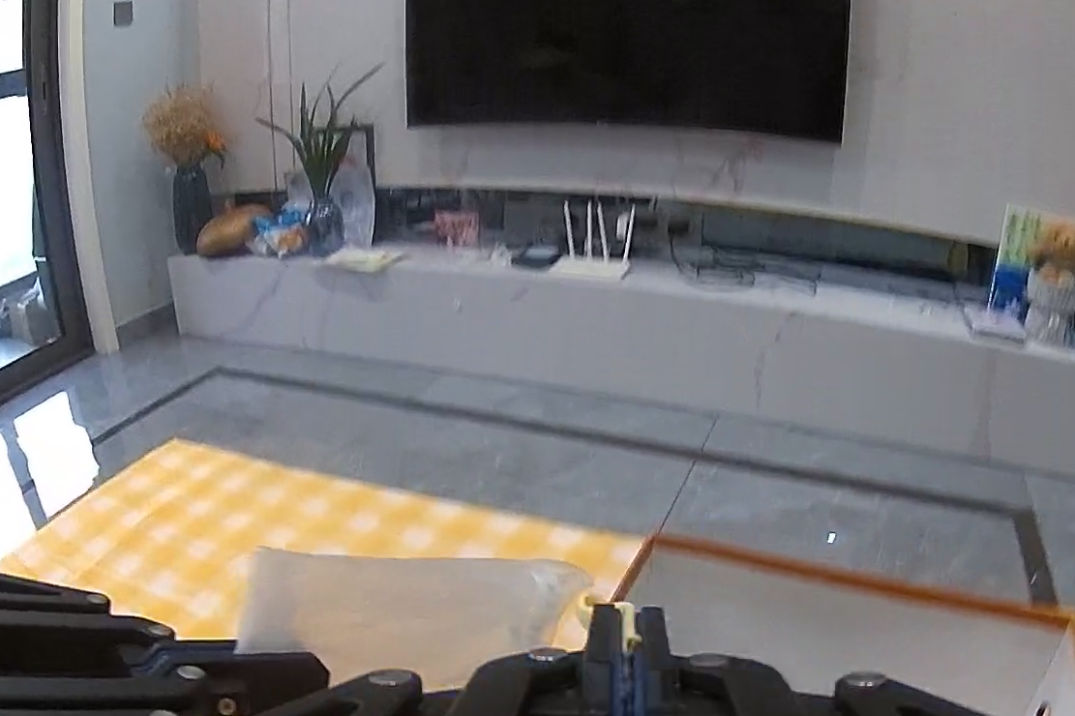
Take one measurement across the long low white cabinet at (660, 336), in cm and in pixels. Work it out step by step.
True size ≈ 32.5 cm
Edge pixels: (650, 400), (670, 275)
Size in pixels = √((670 − 650)² + (400 − 275)²) = 127 px
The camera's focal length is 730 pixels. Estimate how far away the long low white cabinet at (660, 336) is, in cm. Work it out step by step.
Depth = focal length × true size ÷ size in pixels = 730 × 32.5 ÷ 127 = 186.8 cm
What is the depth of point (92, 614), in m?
0.160
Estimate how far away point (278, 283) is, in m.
2.107
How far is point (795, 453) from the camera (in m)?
1.694
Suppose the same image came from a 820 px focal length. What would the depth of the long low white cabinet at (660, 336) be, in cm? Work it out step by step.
Depth = focal length × true size ÷ size in pixels = 820 × 32.5 ÷ 127 = 209.8 cm
